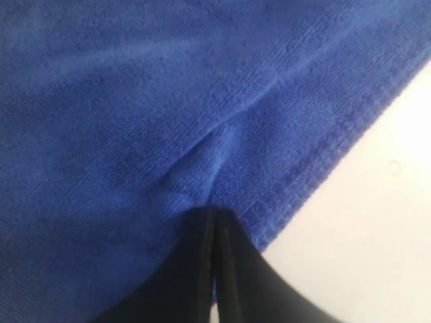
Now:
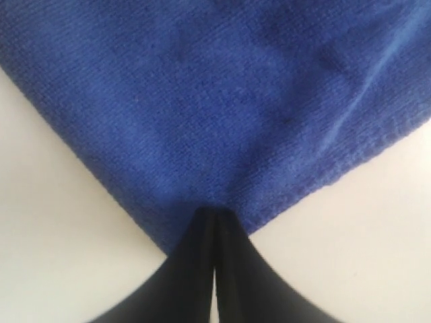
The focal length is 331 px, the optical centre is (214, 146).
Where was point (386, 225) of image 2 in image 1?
out of view
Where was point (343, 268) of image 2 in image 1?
out of view
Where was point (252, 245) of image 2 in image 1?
on the gripper
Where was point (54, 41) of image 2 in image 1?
out of view
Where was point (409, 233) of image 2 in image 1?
out of view
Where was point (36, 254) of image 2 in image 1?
out of view
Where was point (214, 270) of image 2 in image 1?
on the gripper
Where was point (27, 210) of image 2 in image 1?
out of view
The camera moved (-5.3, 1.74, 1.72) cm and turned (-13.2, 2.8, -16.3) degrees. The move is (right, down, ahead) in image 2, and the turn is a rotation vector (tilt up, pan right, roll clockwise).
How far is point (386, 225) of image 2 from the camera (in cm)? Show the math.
In image 1: out of view, so can't triangulate
Estimated depth ≈ 12.6 cm
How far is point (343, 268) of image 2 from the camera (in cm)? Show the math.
In image 1: out of view, so can't triangulate
Estimated depth ≈ 13.0 cm
